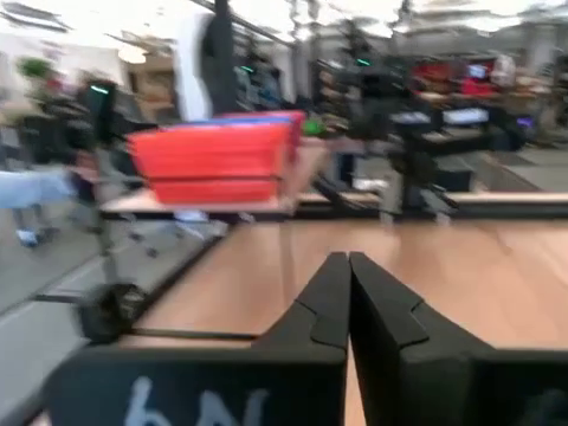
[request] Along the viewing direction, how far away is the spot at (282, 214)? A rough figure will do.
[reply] It's 0.4 metres away.
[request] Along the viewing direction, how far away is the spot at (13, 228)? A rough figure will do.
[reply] It's 3.1 metres away.
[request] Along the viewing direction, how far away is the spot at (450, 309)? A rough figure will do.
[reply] It's 0.4 metres away.
